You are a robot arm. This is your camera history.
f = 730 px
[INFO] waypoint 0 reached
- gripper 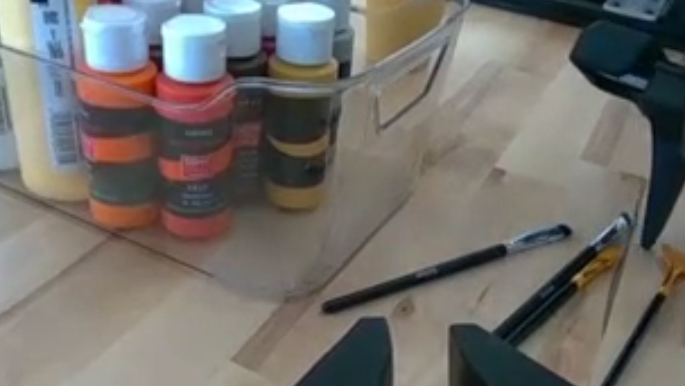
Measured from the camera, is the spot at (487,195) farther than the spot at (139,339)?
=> Yes.
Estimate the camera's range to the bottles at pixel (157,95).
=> The bottles at pixel (157,95) sit about 33.1cm away.
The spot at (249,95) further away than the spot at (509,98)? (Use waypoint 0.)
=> No.
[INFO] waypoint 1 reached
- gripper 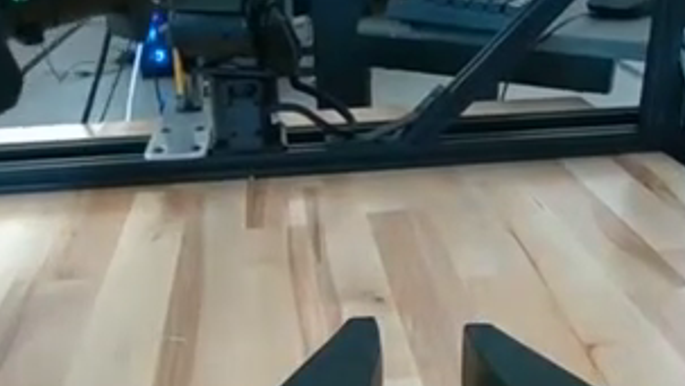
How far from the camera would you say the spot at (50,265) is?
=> 47.8cm, roughly.
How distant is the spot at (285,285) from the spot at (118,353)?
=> Roughly 10.7cm in a straight line.
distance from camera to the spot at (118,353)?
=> Its depth is about 38.3cm.
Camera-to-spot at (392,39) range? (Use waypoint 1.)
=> The camera is 86.9cm from the spot at (392,39).
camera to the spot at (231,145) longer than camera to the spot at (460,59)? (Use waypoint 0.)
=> No.
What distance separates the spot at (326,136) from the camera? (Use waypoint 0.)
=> About 32.8cm.
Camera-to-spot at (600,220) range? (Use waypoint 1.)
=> I'd say 51.6cm.
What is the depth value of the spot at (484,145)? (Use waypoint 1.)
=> About 62.2cm.
